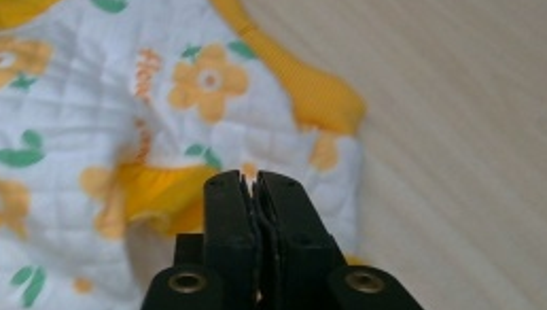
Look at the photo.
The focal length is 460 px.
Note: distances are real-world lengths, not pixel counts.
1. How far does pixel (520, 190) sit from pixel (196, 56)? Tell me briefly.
Straight-line distance, pixel (196, 56) to pixel (520, 190): 0.140 m.
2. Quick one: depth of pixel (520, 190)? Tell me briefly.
The picture puts pixel (520, 190) at a depth of 0.199 m.
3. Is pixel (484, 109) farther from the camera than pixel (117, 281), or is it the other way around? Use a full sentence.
Between pixel (117, 281) and pixel (484, 109), the one that lies farther from the camera is pixel (484, 109).
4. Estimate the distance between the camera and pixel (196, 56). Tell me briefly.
The range from the camera to pixel (196, 56) is 0.175 m.
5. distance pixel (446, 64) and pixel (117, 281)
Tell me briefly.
The distance separating pixel (446, 64) and pixel (117, 281) is roughly 0.170 m.
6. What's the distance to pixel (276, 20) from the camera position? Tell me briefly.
Pixel (276, 20) is at a depth of 0.218 m.
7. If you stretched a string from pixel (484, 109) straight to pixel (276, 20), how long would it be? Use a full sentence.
The real-world distance between pixel (484, 109) and pixel (276, 20) is approximately 0.098 m.
